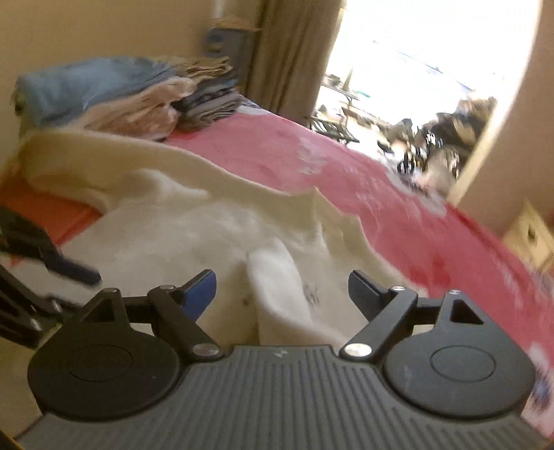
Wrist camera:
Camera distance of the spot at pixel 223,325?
23.3cm
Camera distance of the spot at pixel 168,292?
9.4cm
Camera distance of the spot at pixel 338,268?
34.9cm
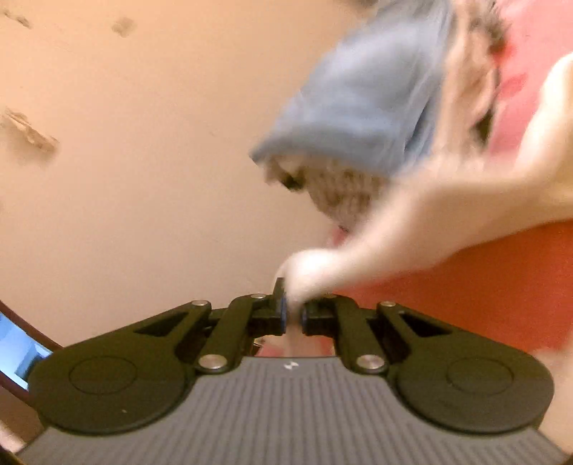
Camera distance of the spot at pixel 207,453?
3.4cm
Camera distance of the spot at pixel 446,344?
6.1cm
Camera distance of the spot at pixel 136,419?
3.8cm
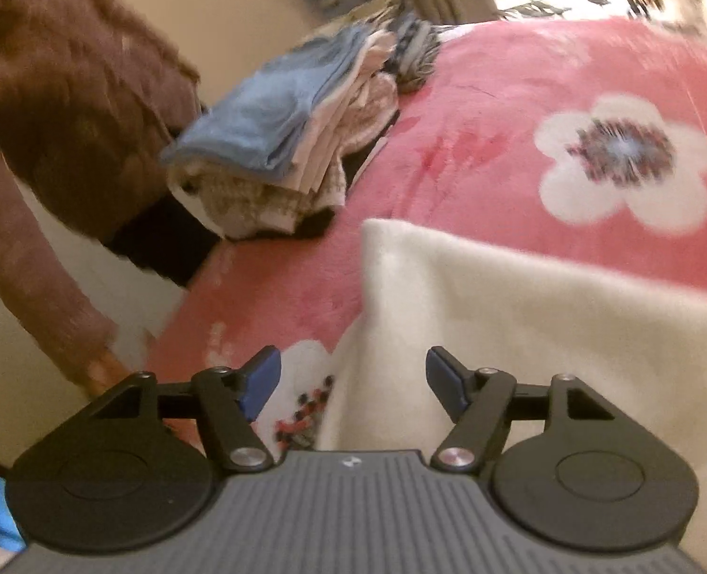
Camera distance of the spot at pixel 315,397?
26.6cm
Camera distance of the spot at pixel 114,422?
5.8cm
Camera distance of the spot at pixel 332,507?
4.5cm
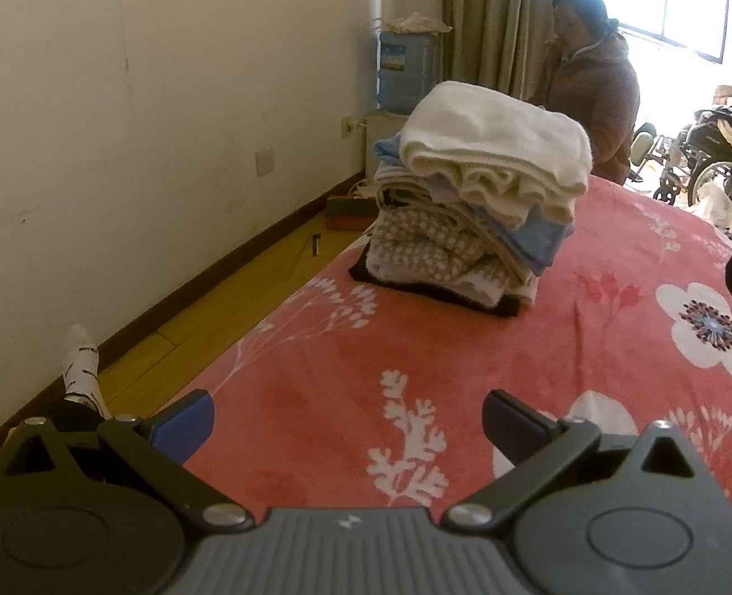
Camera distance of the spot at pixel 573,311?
52.3cm
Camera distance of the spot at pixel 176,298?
134.2cm
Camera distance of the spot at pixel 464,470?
35.0cm
